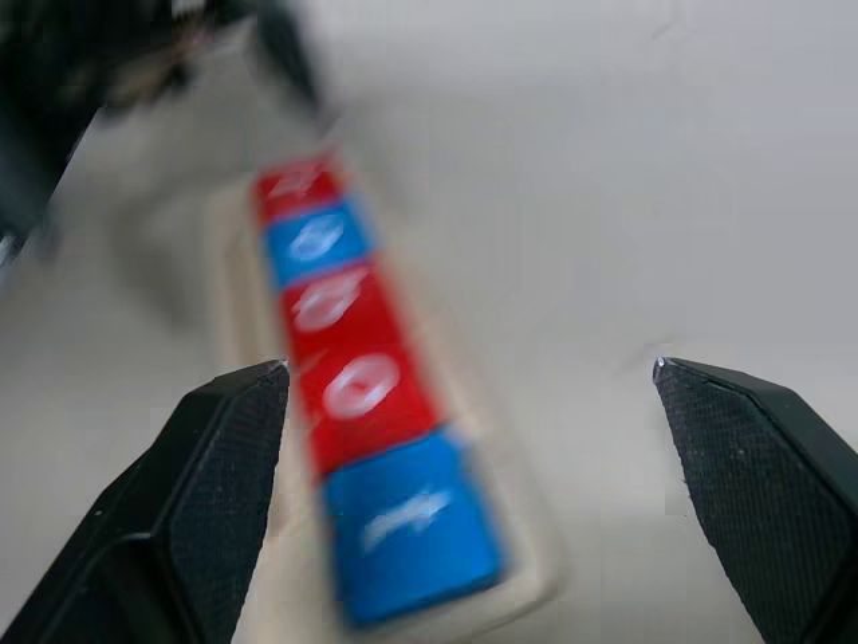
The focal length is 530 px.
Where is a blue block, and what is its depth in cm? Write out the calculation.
Position in the image: (416, 540)
Opposite edges: (376, 457), (431, 604)
Apparent size = sqrt((431 - 376)**2 + (604 - 457)**2) = 157 px
Real size ~ 3.1 cm
Distance = focal length * real size / apparent size = 530 * 3.1 / 157 = 10.5 cm
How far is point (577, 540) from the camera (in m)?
0.111
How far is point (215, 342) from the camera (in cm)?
16.4
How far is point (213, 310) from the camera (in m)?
0.172
